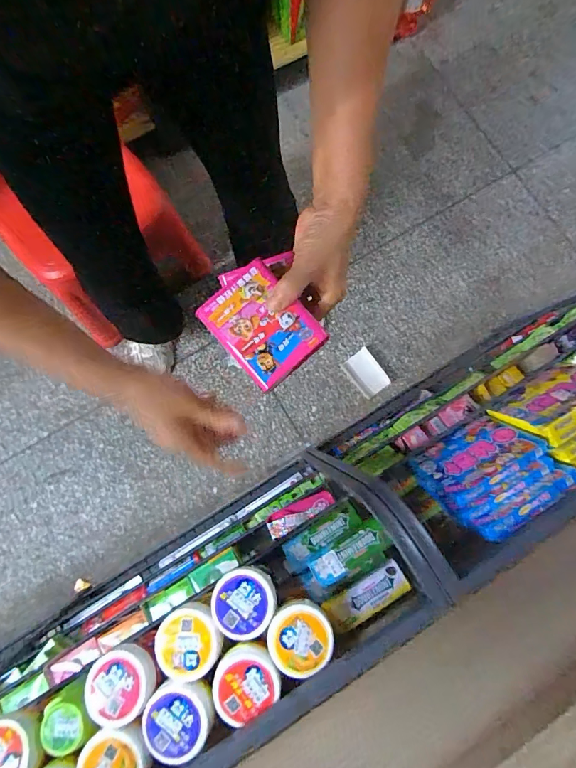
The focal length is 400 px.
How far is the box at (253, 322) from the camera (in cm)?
37.1
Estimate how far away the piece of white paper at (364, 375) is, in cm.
114.7
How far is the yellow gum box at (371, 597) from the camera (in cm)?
37.5
